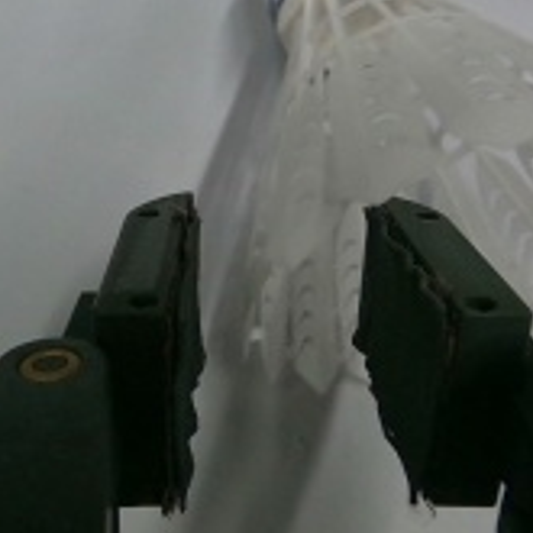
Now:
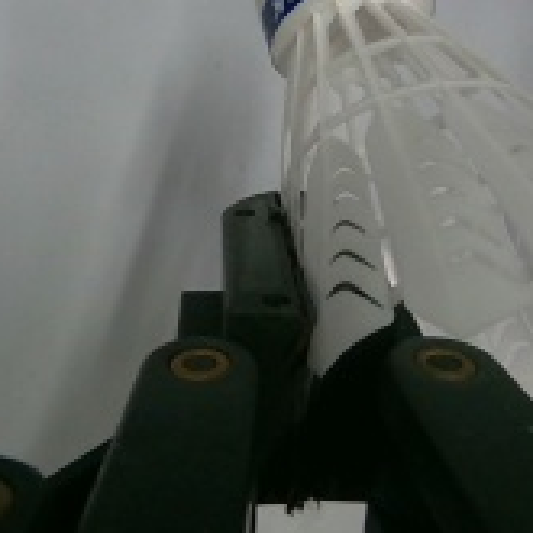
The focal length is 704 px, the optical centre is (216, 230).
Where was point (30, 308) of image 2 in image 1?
hidden
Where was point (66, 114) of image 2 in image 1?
[143, 141]
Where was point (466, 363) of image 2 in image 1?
on the gripper
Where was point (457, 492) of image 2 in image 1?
on the gripper
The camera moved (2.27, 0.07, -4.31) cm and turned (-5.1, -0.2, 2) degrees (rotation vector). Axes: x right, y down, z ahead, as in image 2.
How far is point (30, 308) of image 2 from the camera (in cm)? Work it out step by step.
Same point in image 1: hidden, so can't triangulate
Estimated depth ≈ 16.3 cm
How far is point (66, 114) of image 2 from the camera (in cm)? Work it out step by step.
Same point in image 1: (143, 141)
Lens distortion: small
With the camera's turn undone = (143, 141) rotated by (5.1, 0.2, -2) degrees = (140, 79)
Disparity in x = 140 - 66 = 74 px
Pixels from centre = 140 - 216 = -76 px
Depth = (focal length * move right - pixels from centre * move ahead) / disparity = (704 * 2.27 - (-76) * (-4.31)) / 74 = (1598.08 - 327.56) / 74 = 1270.52 / 74 = 17.2 cm
